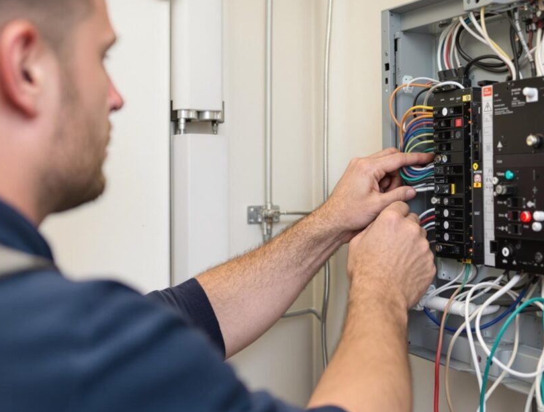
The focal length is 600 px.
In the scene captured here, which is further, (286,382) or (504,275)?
(286,382)

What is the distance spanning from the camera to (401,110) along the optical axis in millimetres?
1358

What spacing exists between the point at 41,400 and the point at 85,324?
7cm

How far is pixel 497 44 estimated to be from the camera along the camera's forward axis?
48.1 inches

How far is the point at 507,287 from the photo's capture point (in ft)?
3.60

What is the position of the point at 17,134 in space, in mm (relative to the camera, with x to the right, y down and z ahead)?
(-276, -77, 662)

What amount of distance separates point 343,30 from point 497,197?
0.89 m

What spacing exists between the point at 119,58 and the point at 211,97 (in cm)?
25

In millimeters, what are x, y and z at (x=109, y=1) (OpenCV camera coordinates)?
(-381, -479, 1418)

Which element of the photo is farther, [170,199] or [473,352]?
[170,199]

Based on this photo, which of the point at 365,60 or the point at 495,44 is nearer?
the point at 495,44

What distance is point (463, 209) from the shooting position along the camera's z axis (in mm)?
1148

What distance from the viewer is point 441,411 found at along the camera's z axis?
5.01 ft

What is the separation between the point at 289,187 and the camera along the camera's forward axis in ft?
6.09

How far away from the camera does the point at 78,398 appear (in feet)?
1.61

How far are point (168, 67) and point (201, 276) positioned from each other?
584 millimetres

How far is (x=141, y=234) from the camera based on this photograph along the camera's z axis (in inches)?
58.8

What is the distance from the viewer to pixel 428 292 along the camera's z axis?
1284mm

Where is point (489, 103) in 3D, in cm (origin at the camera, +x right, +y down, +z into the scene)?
(40, -19, 111)

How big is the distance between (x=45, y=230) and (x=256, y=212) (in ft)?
2.07

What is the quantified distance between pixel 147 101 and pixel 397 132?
62 cm
